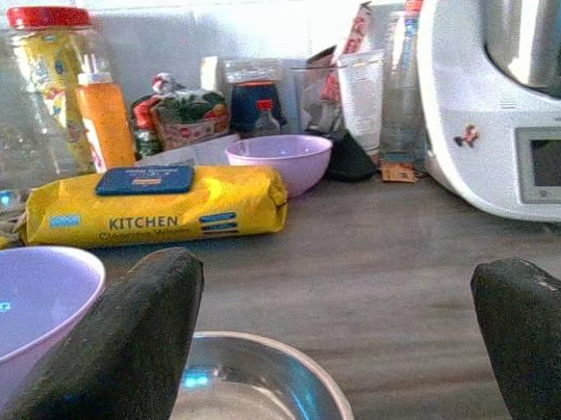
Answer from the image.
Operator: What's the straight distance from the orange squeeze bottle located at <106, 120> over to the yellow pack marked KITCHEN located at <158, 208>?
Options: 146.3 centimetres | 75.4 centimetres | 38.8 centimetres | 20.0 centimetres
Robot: 20.0 centimetres
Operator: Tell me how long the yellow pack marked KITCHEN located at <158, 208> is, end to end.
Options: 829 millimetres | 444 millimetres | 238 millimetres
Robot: 238 millimetres
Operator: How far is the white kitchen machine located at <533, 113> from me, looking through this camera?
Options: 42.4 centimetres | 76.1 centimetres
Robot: 42.4 centimetres
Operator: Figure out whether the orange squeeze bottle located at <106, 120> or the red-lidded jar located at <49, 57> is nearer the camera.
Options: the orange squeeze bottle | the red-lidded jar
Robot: the orange squeeze bottle
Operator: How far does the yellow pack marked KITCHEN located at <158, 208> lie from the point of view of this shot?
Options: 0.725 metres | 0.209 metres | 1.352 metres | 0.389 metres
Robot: 0.389 metres
